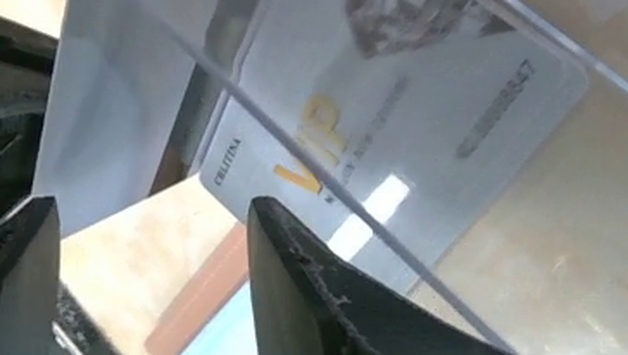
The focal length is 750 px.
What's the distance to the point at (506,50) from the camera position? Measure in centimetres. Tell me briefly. That's 13.8 cm.
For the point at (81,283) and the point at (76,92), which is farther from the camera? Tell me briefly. The point at (81,283) is farther.
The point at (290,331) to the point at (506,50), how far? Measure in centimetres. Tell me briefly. Somewhere around 6.5 cm.
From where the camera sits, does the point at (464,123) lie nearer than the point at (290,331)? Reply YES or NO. NO
